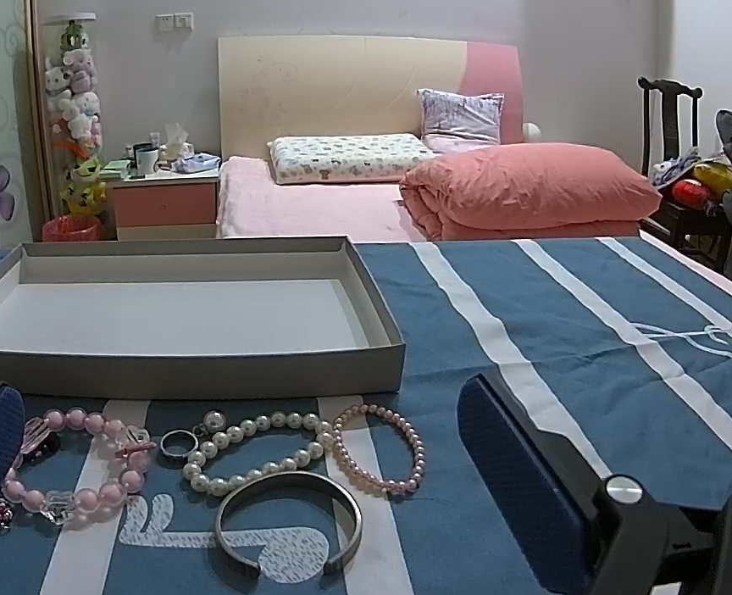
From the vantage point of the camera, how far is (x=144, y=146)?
2.08m

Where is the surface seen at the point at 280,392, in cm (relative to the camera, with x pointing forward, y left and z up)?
(31.4, 5.1, -5.9)

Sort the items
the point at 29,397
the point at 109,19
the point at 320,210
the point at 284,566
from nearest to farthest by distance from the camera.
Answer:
the point at 284,566 < the point at 29,397 < the point at 320,210 < the point at 109,19

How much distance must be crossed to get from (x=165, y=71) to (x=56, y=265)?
1.99m

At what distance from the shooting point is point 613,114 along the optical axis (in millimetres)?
2671

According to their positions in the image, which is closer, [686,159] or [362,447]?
[362,447]

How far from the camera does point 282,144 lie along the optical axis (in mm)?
2107

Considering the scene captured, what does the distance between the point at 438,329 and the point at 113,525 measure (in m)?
0.28

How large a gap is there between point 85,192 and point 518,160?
173.7cm

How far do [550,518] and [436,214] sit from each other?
1456mm

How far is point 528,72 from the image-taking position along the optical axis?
2.46 metres

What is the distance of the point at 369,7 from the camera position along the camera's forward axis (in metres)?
2.16

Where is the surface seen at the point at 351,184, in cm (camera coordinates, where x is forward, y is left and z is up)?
(194.3, 5.1, 42.3)

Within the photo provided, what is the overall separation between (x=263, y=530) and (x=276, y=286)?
0.27 meters

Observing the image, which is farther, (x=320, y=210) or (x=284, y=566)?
(x=320, y=210)

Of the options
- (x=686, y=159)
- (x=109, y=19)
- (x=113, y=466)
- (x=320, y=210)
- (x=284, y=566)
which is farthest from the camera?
(x=686, y=159)

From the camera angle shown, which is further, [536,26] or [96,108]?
[536,26]

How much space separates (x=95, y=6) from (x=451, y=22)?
5.569ft

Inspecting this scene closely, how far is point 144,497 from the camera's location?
232mm

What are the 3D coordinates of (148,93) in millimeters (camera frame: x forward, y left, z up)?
(2084, 959, 919)

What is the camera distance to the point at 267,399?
0.32 meters

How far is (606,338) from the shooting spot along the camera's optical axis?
405 mm

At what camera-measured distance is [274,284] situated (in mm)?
469
